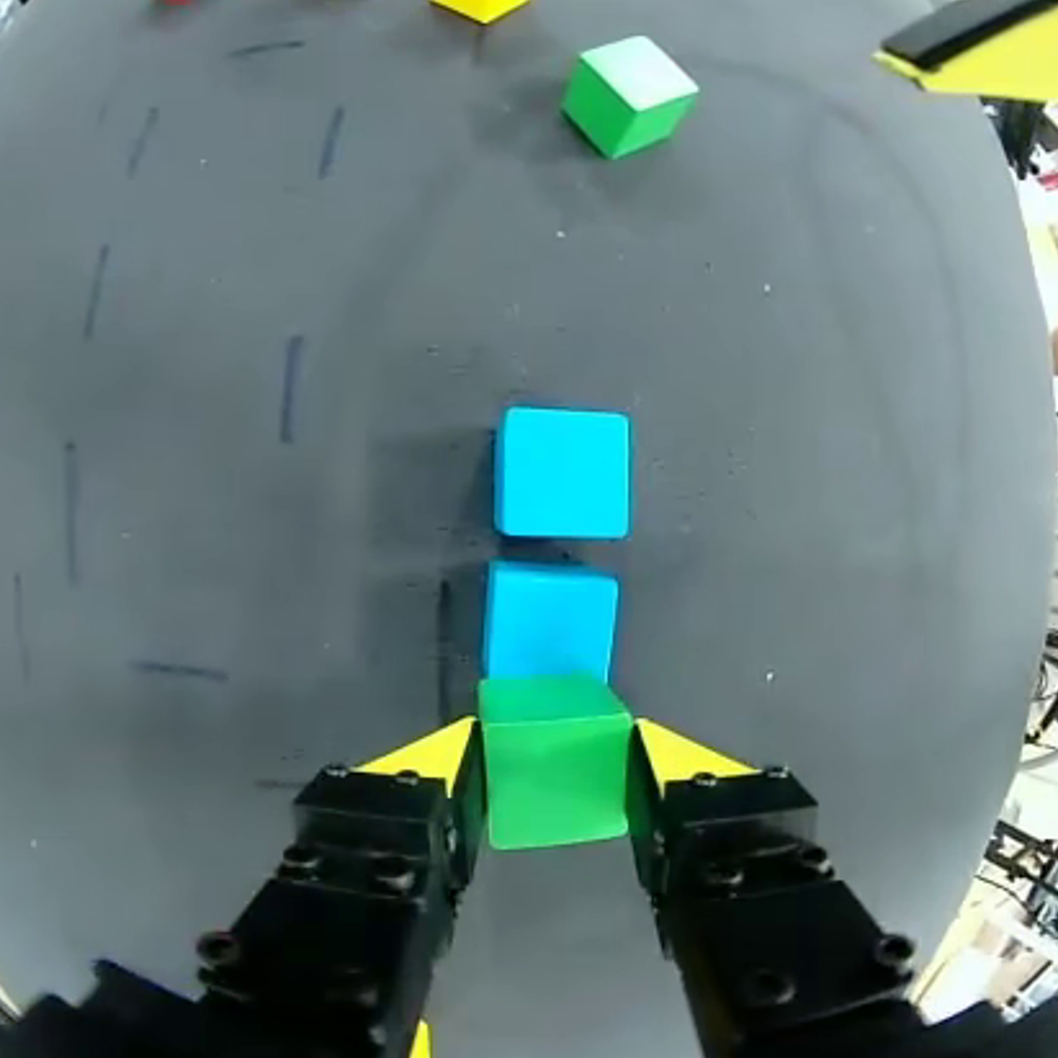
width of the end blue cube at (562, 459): 3.1cm.
